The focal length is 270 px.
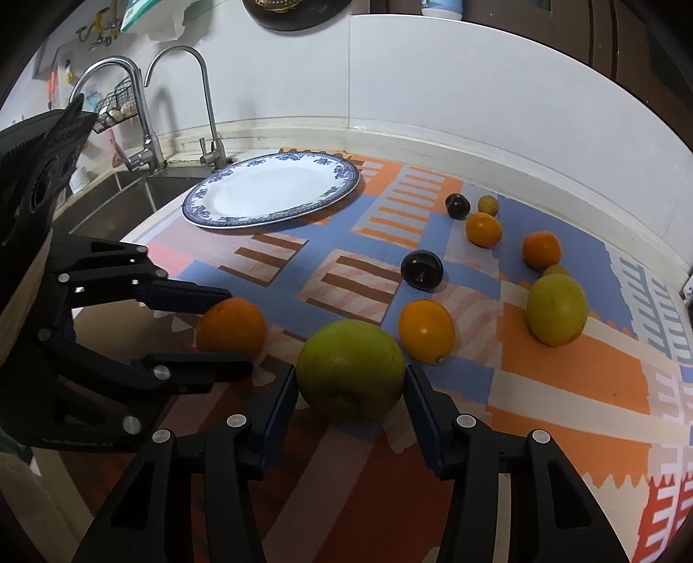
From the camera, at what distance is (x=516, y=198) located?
31.8cm

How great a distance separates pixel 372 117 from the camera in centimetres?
34.6

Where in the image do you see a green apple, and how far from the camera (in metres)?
(351, 364), 0.100 metres

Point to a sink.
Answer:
[121,194]

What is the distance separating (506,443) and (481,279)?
15.6 cm

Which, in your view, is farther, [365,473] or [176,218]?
[176,218]

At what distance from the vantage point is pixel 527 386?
135 mm

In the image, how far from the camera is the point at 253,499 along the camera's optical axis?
9.6cm

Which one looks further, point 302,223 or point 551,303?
point 302,223

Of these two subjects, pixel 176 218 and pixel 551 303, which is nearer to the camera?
pixel 551 303

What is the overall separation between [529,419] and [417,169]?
1.083 ft

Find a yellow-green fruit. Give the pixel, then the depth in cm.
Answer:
(556, 310), 13.2 cm

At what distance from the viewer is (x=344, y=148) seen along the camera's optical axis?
389 mm

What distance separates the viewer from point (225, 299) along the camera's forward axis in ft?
0.487

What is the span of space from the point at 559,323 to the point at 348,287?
14.8 centimetres

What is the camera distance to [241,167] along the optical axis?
0.342 meters

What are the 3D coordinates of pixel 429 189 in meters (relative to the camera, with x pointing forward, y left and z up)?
(0.304, -0.098, 0.136)

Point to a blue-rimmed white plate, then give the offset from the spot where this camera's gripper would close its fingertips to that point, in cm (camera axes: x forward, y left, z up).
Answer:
(268, 194), offset (15.9, 9.8, 15.9)

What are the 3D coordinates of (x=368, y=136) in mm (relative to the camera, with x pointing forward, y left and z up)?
(358, -28, 249)

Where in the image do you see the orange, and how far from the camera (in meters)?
[232,326], 0.128 meters

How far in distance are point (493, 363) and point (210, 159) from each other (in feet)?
1.638

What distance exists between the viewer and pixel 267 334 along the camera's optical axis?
0.162m
